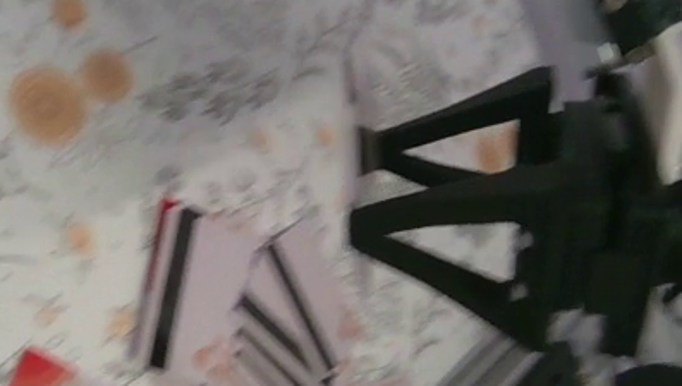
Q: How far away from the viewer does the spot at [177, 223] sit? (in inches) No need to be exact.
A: 15 inches
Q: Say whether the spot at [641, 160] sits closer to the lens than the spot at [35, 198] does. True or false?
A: True
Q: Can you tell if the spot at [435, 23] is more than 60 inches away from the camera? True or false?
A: False
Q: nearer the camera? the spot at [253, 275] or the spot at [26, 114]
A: The spot at [26, 114]
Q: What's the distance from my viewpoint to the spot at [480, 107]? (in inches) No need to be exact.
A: 12 inches
